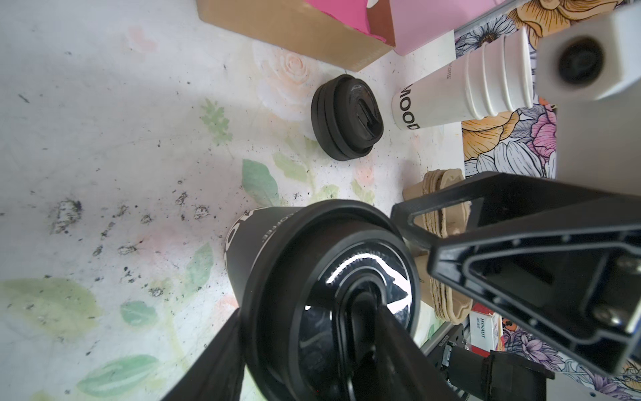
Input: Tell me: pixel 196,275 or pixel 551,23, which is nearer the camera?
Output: pixel 196,275
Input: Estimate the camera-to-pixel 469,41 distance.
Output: 26.6 inches
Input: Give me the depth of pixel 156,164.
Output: 6.0 inches
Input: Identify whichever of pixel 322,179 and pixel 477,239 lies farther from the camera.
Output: pixel 322,179
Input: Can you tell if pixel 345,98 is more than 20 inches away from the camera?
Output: nope
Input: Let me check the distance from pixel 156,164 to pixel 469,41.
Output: 34.7 inches
